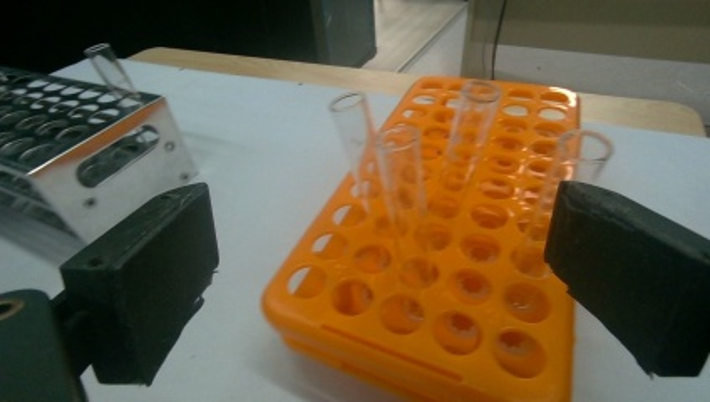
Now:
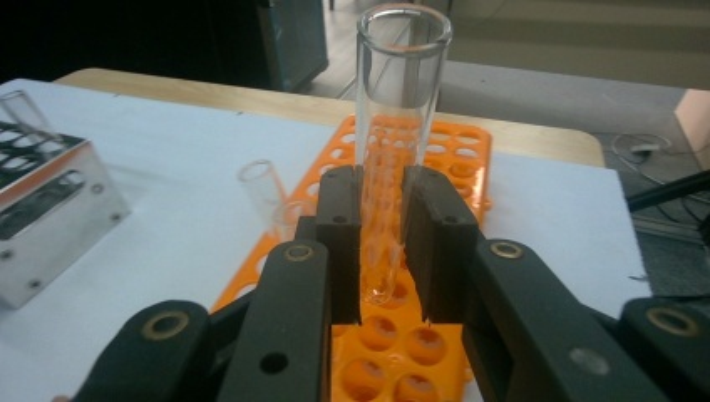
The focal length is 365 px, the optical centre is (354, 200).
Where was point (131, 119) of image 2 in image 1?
[195, 90]
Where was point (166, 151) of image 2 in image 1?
[230, 118]
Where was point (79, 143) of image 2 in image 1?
[155, 99]
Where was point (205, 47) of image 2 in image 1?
[257, 34]
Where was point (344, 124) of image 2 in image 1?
[414, 87]
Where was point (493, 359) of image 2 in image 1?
on the gripper
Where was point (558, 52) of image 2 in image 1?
[630, 33]
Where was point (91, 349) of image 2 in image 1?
hidden
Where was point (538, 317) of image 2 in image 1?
on the gripper
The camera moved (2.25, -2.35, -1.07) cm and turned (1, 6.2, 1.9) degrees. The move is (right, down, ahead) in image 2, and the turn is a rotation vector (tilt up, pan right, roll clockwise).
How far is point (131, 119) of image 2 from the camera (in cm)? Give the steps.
Same point in image 1: (195, 90)
Lens distortion: small
With the camera's turn undone = (195, 90) rotated by (-1, -6.2, -1.9) degrees = (143, 97)
Parallax in y = 97 - 119 = -22 px
Pixels from centre = 97 - 200 = -103 px
Depth = (focal length × move down - pixels from centre × move ahead) / parallax = (365 × (-2.35) - (-103) × (-1.07)) / (-22) = (-857.75 - 110.21) / (-22) = -967.96 / (-22) = 44.0 cm
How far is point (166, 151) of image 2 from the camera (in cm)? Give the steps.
Same point in image 1: (230, 118)
Lens distortion: small
With the camera's turn undone = (230, 118) rotated by (-1, -6.2, -1.9) degrees = (182, 126)
Parallax in y = 126 - 151 = -25 px
Pixels from centre = 126 - 200 = -74 px
Depth = (focal length × move down - pixels from centre × move ahead) / parallax = (365 × (-2.35) - (-74) × (-1.07)) / (-25) = (-857.75 - 79.18) / (-25) = -936.93 / (-25) = 37.5 cm
